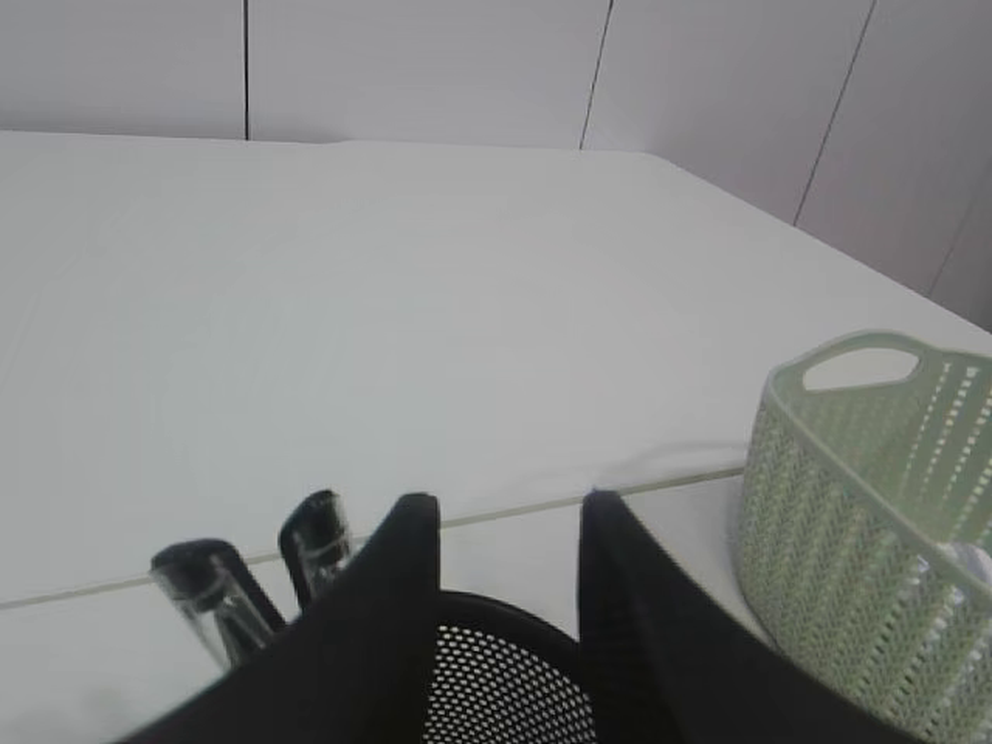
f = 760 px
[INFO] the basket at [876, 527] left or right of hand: Right.
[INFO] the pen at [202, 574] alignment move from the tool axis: 2.0 in left, 0.3 in down.
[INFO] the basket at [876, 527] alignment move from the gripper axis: 4.4 in right, 2.4 in down.
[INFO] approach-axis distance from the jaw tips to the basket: 3.8 in.
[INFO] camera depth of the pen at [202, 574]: 5.0 in.
